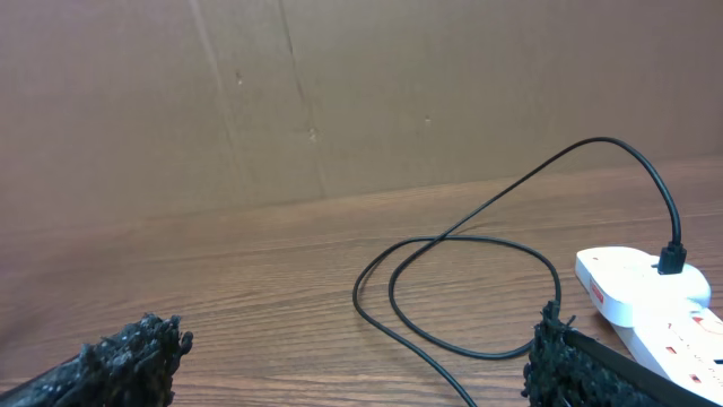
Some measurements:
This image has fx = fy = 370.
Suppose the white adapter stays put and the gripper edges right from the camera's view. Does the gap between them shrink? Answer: yes
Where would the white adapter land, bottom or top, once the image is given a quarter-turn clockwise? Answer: bottom
